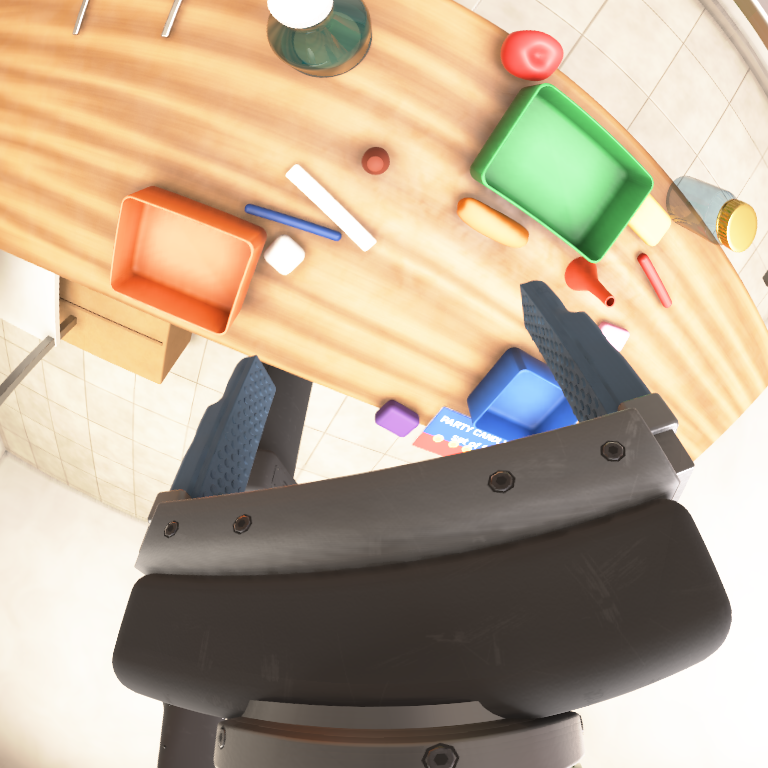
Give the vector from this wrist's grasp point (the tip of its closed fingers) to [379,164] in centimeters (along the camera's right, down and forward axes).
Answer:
(-0.6, -16.9, 13.6)

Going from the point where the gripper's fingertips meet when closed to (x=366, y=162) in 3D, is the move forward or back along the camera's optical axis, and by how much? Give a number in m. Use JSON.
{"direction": "forward", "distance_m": 0.138}

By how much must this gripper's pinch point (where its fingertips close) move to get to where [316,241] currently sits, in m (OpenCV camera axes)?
(-0.075, -0.136, 0.236)

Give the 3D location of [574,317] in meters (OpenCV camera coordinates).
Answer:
(0.060, -0.021, 0.110)

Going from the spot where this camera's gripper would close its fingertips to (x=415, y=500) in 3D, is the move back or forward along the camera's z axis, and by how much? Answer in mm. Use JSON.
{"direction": "back", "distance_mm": 90}

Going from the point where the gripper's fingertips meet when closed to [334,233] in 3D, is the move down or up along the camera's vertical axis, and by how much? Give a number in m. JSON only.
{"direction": "up", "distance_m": 0.138}

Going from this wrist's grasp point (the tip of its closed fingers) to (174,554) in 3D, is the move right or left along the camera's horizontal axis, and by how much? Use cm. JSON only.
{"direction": "left", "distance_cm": 4.6}

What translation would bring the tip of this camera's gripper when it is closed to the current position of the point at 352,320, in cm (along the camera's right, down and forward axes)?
(-3.9, -5.7, 29.8)

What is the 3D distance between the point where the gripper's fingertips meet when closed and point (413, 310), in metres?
0.300

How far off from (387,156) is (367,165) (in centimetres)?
2.6

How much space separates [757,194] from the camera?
2.920 ft

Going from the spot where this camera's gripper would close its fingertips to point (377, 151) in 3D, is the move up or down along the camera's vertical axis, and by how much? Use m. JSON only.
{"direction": "up", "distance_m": 0.185}

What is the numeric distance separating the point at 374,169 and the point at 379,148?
0.119 feet

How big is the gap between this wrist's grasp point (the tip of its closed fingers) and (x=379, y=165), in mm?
217

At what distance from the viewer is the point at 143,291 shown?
0.379m

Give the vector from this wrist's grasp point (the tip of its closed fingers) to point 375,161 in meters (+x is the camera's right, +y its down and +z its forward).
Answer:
(-0.009, -0.171, 0.134)

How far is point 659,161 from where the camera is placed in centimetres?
90.5

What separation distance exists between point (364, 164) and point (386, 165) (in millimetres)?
19

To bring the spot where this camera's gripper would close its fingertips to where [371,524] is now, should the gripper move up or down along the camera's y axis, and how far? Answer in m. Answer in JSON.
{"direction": "down", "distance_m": 0.042}

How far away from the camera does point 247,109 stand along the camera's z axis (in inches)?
11.60
